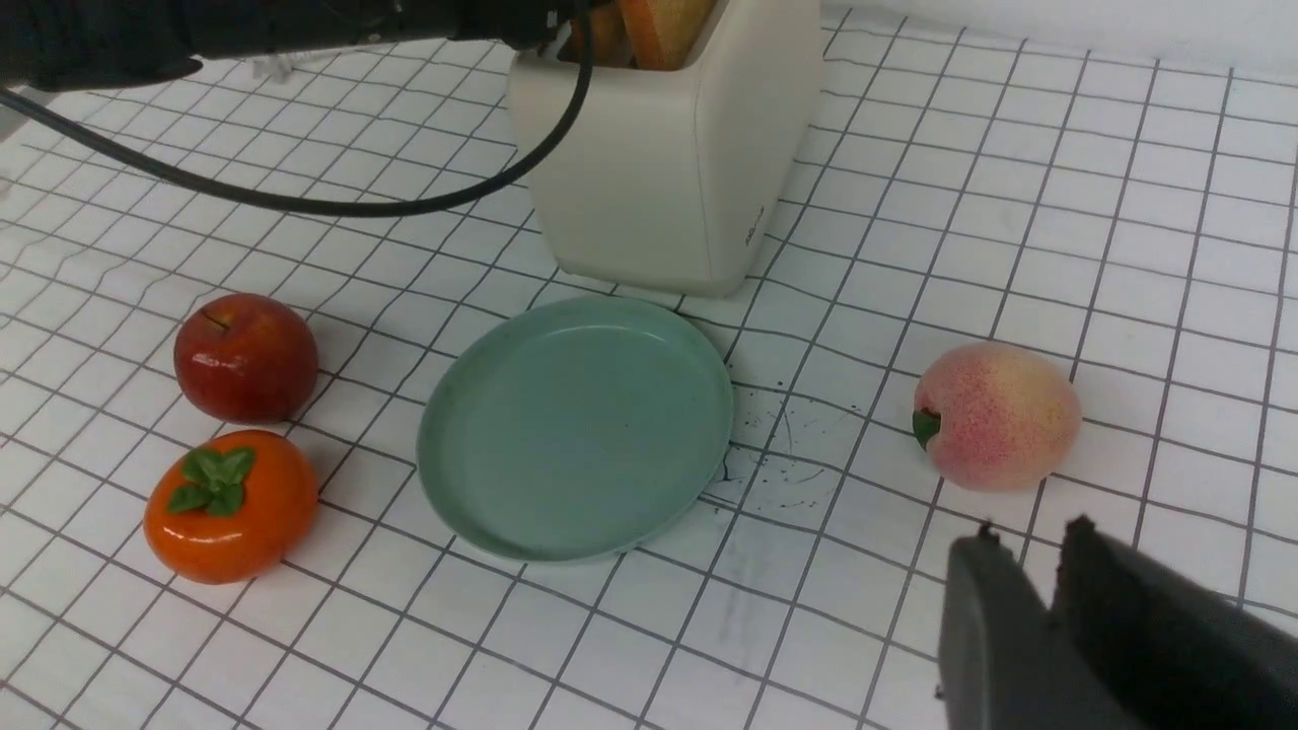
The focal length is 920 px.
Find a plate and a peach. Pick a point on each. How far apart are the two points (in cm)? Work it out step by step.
Plate: at (574, 429), depth ≈ 55.0 cm
Peach: at (998, 407), depth ≈ 43.9 cm
Offset across the image ≈ 21.4 cm
Depth offset = 55.0 - 43.9 = 11.1 cm
Straight-line distance = √(offset across the image² + depth offset²) = √(21.4² + 11.1²) = 24.1 cm
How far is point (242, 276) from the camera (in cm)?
69.6
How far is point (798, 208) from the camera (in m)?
0.647
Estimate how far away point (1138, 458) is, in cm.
48.8
